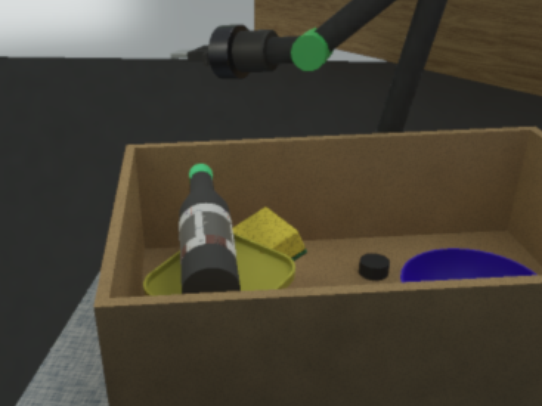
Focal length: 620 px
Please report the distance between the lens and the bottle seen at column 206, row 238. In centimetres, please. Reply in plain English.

It's roughly 64.0 cm from the lens.

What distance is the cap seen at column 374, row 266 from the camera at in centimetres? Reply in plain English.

It's about 87.2 cm away.

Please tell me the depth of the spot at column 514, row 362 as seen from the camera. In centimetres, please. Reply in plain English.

Looks like 61.6 cm.

